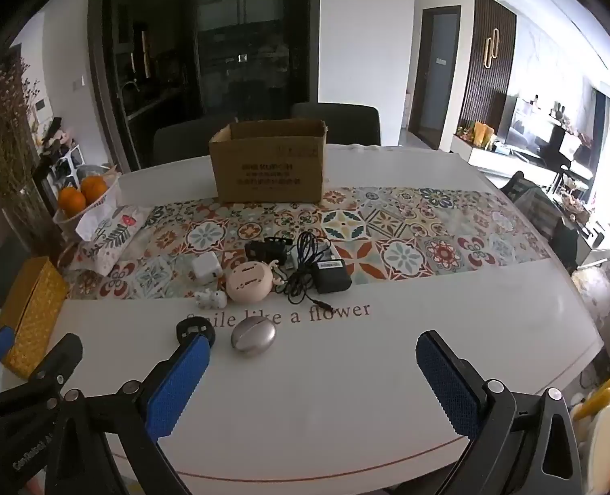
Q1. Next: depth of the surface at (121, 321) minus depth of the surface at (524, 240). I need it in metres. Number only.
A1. -0.139

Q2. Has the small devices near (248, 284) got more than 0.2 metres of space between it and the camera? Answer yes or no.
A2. yes

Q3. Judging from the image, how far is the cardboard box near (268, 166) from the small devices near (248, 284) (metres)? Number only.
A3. 0.250

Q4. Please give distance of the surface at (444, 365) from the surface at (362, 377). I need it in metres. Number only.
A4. 0.233

